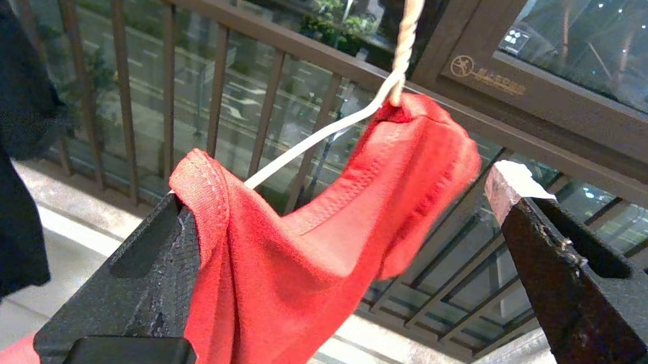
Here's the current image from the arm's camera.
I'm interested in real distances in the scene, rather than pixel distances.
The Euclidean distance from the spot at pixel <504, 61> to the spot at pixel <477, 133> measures 14 cm.
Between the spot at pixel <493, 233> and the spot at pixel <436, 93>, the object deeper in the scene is the spot at pixel <493, 233>.
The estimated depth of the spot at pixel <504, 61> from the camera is 65 cm.
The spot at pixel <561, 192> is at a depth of 75 cm.
